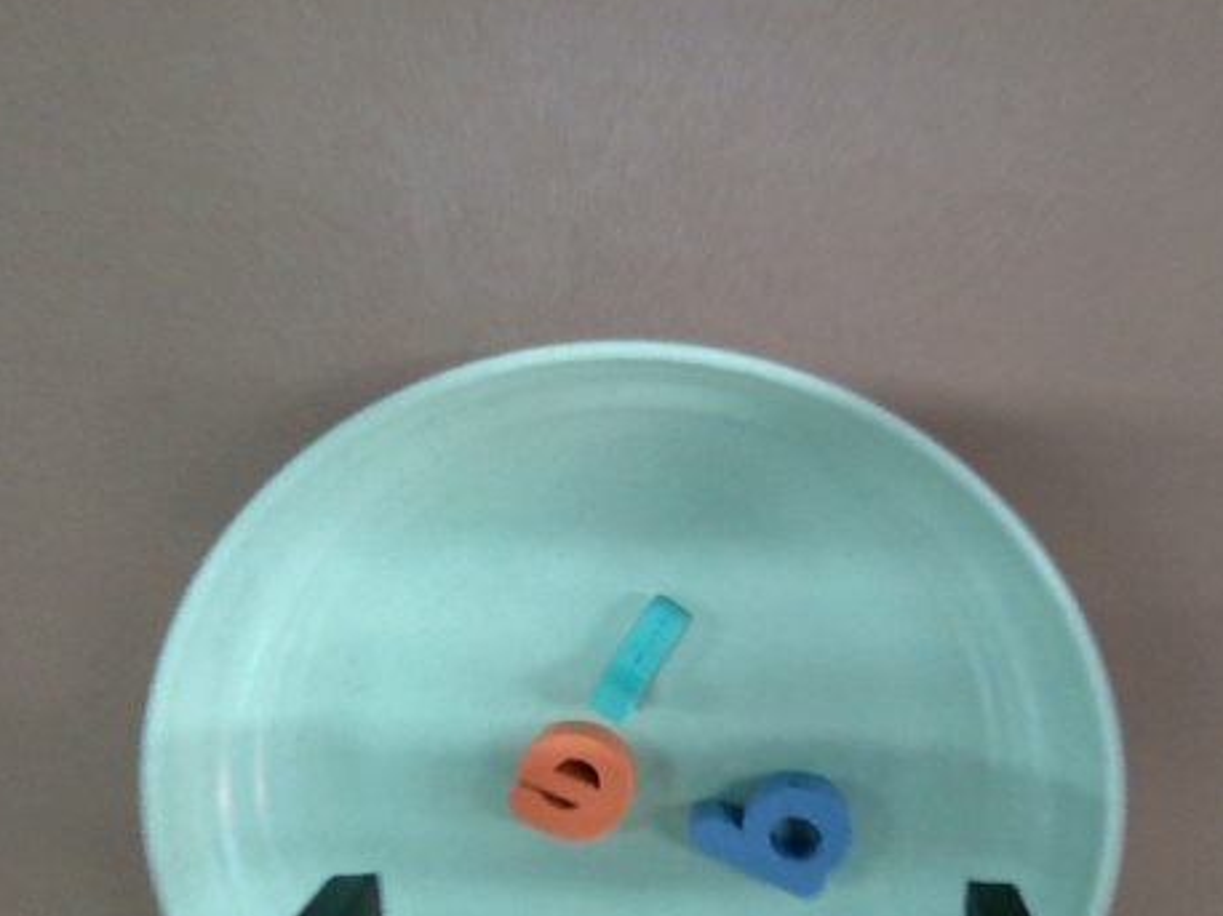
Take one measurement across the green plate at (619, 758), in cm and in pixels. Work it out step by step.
Actual size ≈ 19.4 cm
Edges: (145, 758), (1117, 758)
Apparent size = 1117 - 145 = 972 px
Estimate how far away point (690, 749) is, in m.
0.230
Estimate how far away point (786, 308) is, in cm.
21.3
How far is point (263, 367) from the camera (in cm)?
21.3
